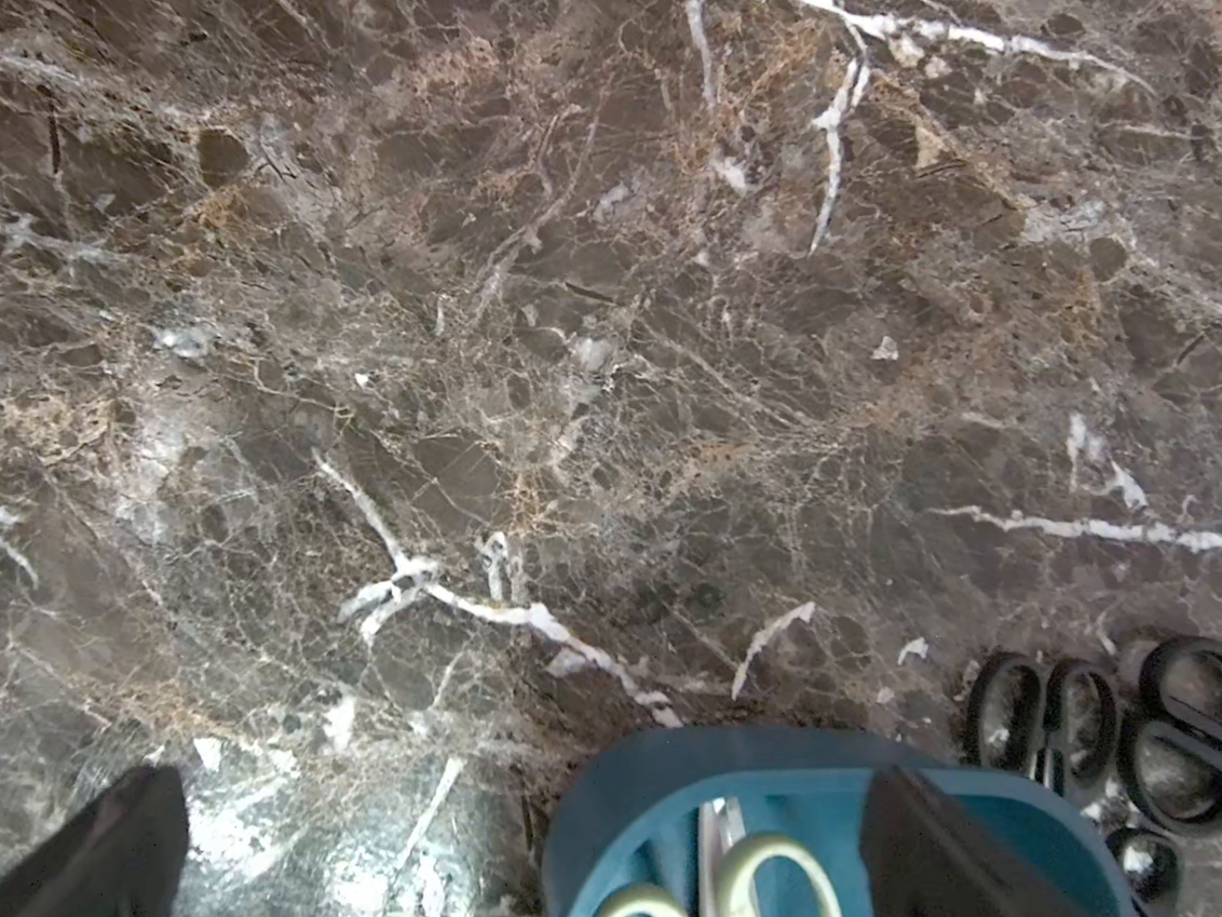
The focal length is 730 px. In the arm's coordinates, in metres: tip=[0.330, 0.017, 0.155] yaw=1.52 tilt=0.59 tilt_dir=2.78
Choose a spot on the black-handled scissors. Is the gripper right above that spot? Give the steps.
Black-handled scissors: at (1044, 710)
Going straight down, the gripper lands at: (432, 605)
Error right in the image ≈ 0.222 m
Error up in the image ≈ -0.042 m
Image right, in the arm's axes = (cos(yaw), sin(yaw)) = (cos(1.52), sin(1.52)) = (0.051, 0.999)
Image up, in the arm's axes = (-sin(yaw), cos(yaw)) = (-0.999, 0.051)
Move = error right × image right + error up × image up = 0.222 × (0.051, 0.999) + (-0.042) × (-0.999, 0.051) = (0.053, 0.220) m
Target = tip + move = (0.330, 0.017) + (0.053, 0.220) = (0.383, 0.237) m
Length of the move = √(0.053² + 0.220²) = 0.226 m
Lined up (within 0.02 m)? 0.226 ≥ 0.02, so no
